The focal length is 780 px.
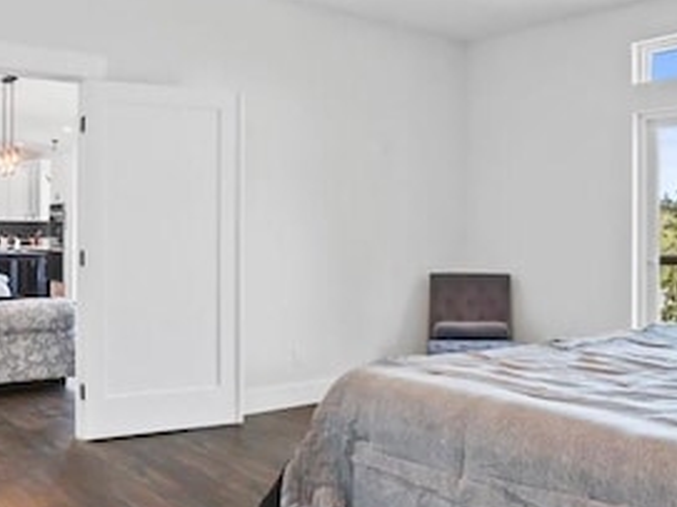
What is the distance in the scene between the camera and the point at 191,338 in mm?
4694

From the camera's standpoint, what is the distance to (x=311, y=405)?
5368 millimetres

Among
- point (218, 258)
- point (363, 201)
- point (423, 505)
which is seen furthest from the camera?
point (363, 201)

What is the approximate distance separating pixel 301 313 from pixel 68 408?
1648 millimetres

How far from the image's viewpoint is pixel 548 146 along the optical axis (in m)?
5.61

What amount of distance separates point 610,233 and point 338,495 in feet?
12.6

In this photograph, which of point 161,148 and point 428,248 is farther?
point 428,248

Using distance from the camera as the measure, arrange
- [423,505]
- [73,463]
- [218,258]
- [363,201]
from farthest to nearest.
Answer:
[363,201] > [218,258] > [73,463] > [423,505]

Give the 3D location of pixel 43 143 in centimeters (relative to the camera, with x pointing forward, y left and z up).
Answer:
(1409, 530, 199)

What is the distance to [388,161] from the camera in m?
5.78

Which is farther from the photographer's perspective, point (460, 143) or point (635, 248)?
point (460, 143)

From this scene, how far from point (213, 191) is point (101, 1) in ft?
4.12

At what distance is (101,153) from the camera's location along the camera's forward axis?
4.37 metres

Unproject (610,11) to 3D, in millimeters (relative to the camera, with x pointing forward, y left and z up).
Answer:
(5184, -1830, 1630)

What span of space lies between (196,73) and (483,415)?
3676mm

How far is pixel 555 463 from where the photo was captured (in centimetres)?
149

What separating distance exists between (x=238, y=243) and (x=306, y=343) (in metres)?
0.98

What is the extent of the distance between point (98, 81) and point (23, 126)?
9081mm

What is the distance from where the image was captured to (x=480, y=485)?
161 centimetres

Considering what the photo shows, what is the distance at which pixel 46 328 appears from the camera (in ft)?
18.7

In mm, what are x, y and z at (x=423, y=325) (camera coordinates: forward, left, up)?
(6060, -661, -555)

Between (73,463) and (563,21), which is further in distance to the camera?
(563,21)

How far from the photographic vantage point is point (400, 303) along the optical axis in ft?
19.3
